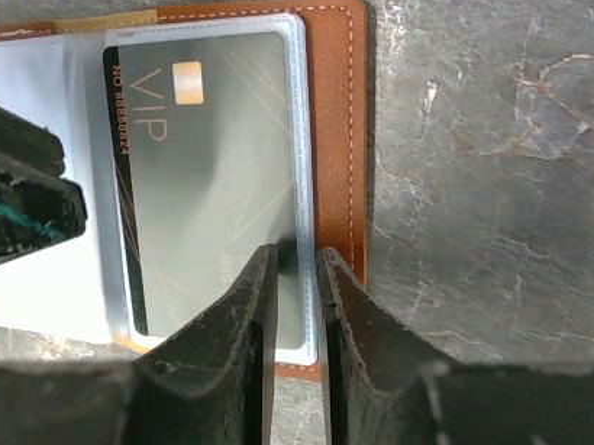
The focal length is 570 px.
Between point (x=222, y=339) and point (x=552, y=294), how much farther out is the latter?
Depth difference is 0.05 m.
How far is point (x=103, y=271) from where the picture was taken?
About 0.17 m from the camera.
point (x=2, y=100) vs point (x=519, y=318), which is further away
Point (x=2, y=100) is the more distant one.
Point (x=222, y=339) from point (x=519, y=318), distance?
That's roughly 0.08 m.
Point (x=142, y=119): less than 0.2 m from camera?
yes
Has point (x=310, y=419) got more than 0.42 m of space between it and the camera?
no
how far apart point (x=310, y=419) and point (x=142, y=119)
Around 0.10 m.
